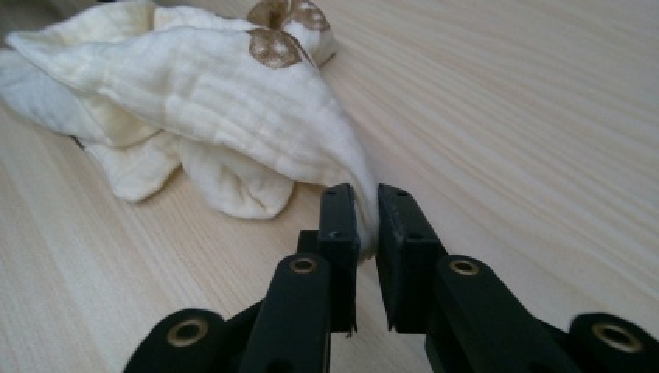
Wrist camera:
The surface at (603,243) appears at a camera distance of 14.0cm.
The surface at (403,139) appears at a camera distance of 17.0cm.
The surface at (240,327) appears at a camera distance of 6.1cm.
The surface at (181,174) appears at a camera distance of 16.0cm.
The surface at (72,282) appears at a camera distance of 13.4cm.
